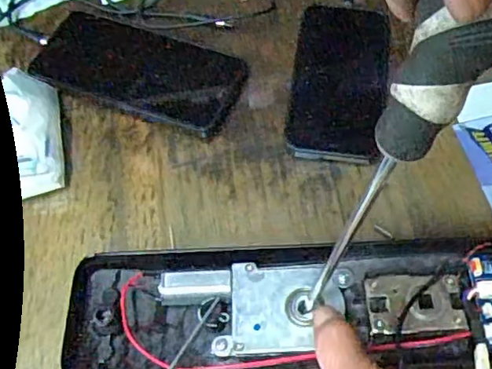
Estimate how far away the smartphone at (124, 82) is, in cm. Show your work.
Edge pixels: (42, 46), (235, 104)
True size across the view ≈ 16.6 cm
Apparent size = √((235 - 42)² + (104 - 46)²) = 202 px
Focal length ≈ 570 px
Distance = focal length · true size / apparent size = 570 · 16.6 / 202 = 46.8 cm
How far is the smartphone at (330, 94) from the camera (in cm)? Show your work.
Edge pixels: (349, 7), (328, 160)
True size across the view ≈ 12.5 cm
Apparent size = √((349 - 328)² + (160 - 7)²) = 154 px
Distance = focal length · true size / apparent size = 570 · 12.5 / 154 = 46.3 cm
